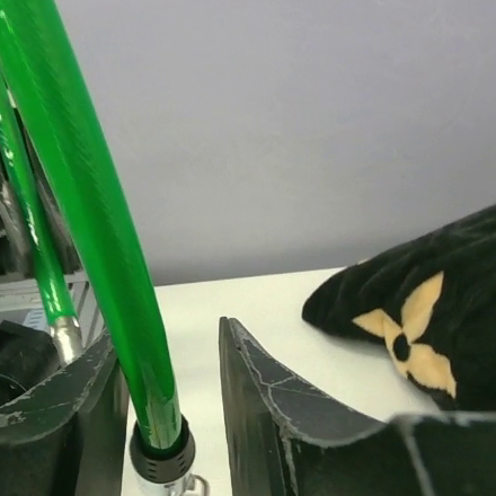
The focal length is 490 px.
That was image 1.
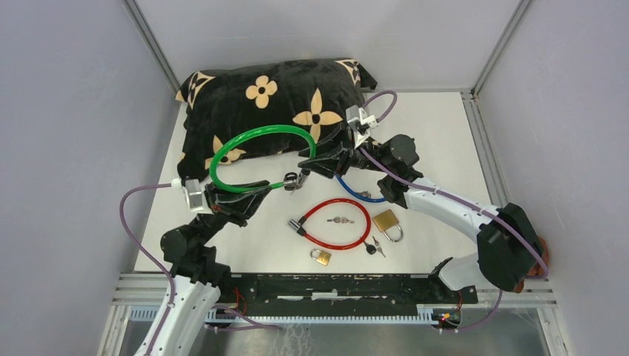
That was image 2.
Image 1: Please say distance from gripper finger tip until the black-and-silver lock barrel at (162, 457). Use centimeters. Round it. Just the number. 4
